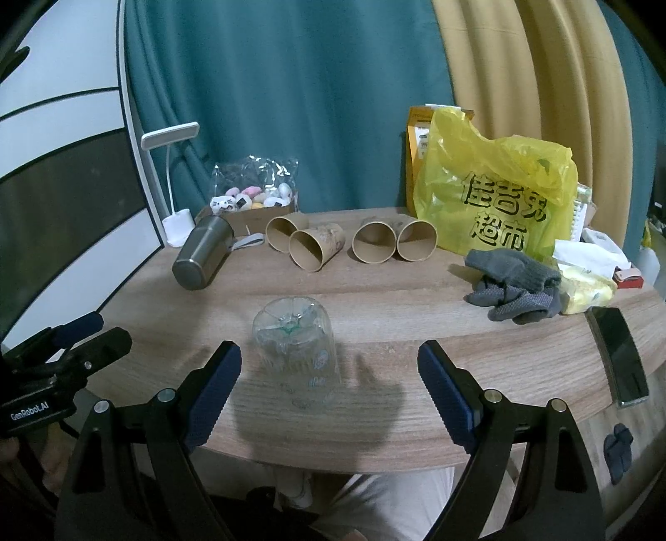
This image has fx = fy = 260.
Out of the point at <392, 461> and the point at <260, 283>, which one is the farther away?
the point at <260, 283>
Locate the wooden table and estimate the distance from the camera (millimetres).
<395, 287>, 362 mm
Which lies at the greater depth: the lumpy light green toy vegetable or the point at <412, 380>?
I can't tell, because I don't see any lumpy light green toy vegetable.
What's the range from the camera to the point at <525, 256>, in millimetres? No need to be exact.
approx. 274 mm
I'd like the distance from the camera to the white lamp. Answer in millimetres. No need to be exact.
approx. 613 mm
